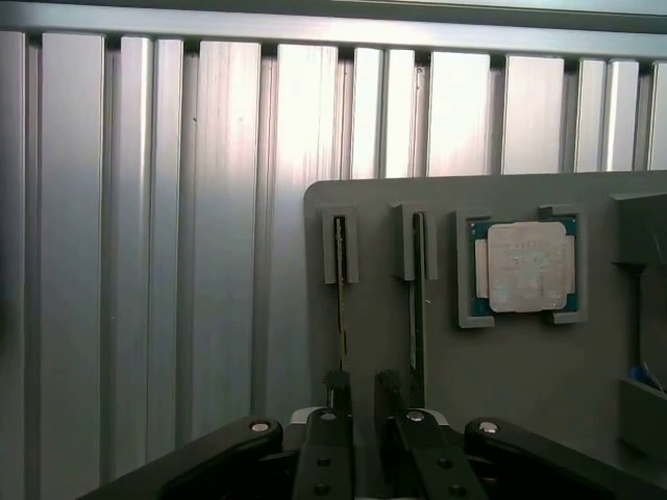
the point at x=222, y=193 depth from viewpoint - 21 centimeters
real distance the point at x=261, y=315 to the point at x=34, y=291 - 12 centimeters
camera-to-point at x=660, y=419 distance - 19 centimeters
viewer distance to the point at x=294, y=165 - 21 centimeters
